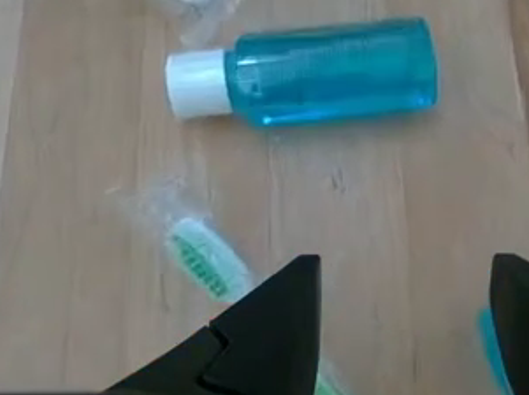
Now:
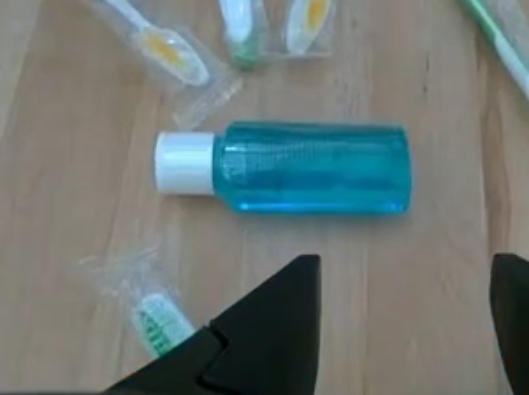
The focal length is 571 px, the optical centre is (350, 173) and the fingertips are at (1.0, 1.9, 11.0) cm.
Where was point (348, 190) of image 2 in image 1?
[372, 91]
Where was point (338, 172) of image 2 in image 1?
[359, 74]
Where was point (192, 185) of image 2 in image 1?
[209, 106]
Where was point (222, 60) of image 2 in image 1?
out of view
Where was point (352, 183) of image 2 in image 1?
[375, 83]
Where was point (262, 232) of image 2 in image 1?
[288, 145]
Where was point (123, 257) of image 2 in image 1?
[151, 183]
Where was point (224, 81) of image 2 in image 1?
out of view
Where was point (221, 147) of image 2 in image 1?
[232, 63]
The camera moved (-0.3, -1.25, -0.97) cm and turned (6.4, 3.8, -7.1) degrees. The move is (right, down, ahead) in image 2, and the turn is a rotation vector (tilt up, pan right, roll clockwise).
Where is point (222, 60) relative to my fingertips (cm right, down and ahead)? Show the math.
Same point in image 1: out of view, so can't triangulate
Depth ≈ 23.4 cm
Right of the camera = (x − centre x) × depth / focal length = (222 − 350) × 23.4 / 571 = -5.2 cm
Down from the camera = (y − centre y) × depth / focal length = (60 − 173) × 23.4 / 571 = -4.6 cm
Offset = (right, down, depth) − fingertips = (-5.2, -4.6, 23.4) − (1.0, 1.9, 11.0) = (-6.2, -6.5, 12.4) cm
Is that point where the fingertips would close? no
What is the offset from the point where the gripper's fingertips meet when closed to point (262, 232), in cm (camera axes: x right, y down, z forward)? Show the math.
Same point in image 1: (288, 145)
Lens distortion: small
Corrected for the turn = (288, 145) rotated by (-6.4, -3.8, 7.1) degrees = (249, 199)
Shift in y = 199 − 232 = -33 px
Pixels from centre = 199 − 173 = 26 px
Depth = (focal length × move down − pixels from centre × move ahead) / shift = (571 × (-1.25) − 26 × (-0.97)) / (-33) = (-713.75 − (-25.22)) / (-33) = -688.53 / (-33) = 20.9 cm
Right of the camera = (x − centre x) × depth / focal length = (262 − 350) × 20.9 / 571 = -3.2 cm
Down from the camera = (y − centre y) × depth / focal length = (232 − 173) × 20.9 / 571 = 2.2 cm
Offset = (right, down, depth) − fingertips = (-3.2, 2.2, 20.9) − (1.0, 1.9, 11.0) = (-4.2, 0.3, 9.9) cm
Is that point where the fingertips would close? no
